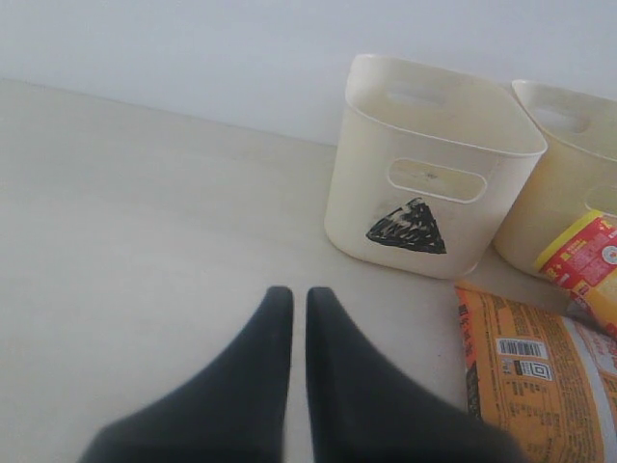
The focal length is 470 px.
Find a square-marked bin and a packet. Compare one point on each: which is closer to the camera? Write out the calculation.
Square-marked bin: pixel (440, 149), depth ≈ 37.4 cm
Packet: pixel (543, 371), depth ≈ 32.5 cm
Compare the depths: 32.5 < 37.4
Closer to the camera: packet
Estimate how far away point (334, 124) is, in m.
0.674
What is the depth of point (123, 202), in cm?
48.4
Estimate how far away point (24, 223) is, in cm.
42.9
